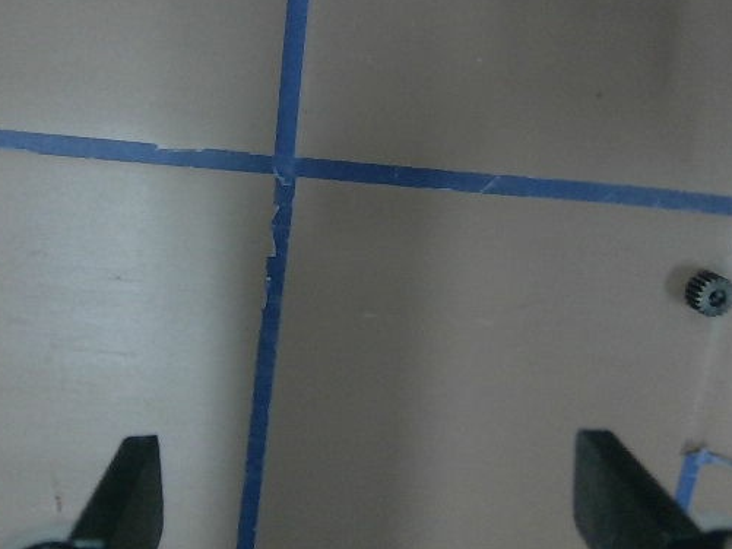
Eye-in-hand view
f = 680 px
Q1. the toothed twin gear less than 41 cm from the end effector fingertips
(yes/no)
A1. Yes.

